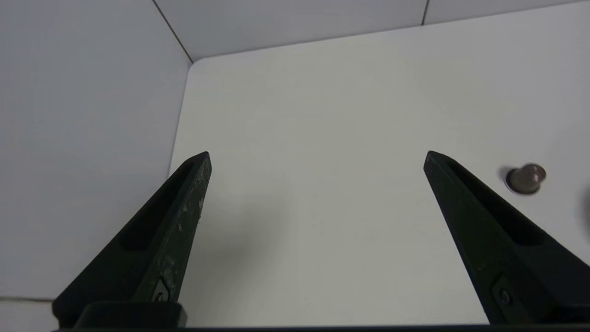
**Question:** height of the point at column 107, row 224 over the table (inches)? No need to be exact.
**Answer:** 3

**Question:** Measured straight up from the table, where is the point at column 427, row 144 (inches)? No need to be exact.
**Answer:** 0

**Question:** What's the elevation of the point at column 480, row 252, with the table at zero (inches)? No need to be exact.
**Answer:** 10

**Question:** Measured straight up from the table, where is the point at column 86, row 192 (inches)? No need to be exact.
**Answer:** 5

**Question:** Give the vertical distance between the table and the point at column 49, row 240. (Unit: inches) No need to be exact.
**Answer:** 6

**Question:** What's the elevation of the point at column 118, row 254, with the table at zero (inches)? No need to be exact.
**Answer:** 12

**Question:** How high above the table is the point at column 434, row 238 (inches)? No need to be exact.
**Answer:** 0

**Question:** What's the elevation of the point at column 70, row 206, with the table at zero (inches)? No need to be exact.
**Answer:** 5

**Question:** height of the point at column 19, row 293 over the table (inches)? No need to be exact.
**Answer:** 6

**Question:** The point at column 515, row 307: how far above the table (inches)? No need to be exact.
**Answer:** 11

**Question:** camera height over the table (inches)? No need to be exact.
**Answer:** 14

